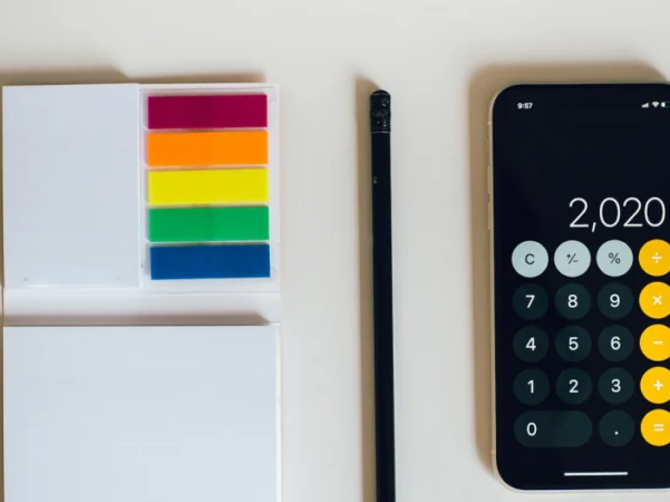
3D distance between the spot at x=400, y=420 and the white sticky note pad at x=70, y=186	150 mm
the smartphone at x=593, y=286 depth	346 mm
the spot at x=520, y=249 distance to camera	347 mm
